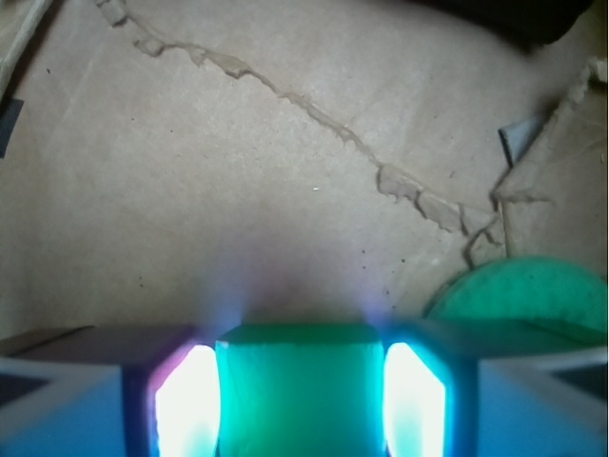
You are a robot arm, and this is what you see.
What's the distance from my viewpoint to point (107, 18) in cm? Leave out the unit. 5.9
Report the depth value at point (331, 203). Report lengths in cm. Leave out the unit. 6.2
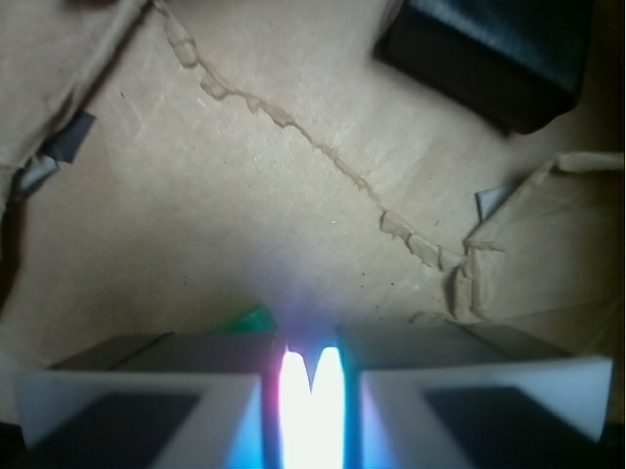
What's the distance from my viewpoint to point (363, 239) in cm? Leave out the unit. 8.9
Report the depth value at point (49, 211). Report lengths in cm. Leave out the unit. 7.8
